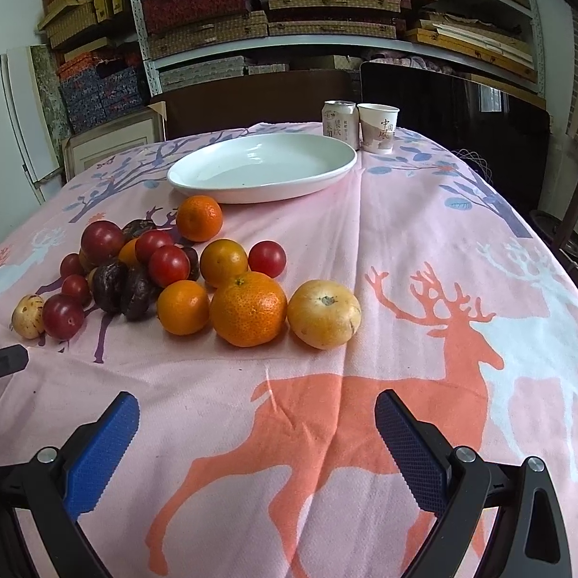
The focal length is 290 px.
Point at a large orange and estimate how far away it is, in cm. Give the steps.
Location: (249, 307)
Endpoints: (210, 309), (286, 309)
Apparent size = 286 - 210 = 76 px
Real size ≈ 4.5 cm
Distance = focal length * real size / apparent size = 290 * 4.5 / 76 = 17.2 cm
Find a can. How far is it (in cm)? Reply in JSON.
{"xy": [339, 115], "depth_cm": 38.3}
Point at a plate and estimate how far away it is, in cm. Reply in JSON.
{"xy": [268, 166], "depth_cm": 39.6}
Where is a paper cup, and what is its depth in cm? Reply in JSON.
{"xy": [378, 119], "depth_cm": 36.4}
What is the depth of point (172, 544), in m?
0.098
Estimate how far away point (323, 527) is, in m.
0.102
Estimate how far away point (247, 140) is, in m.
0.439
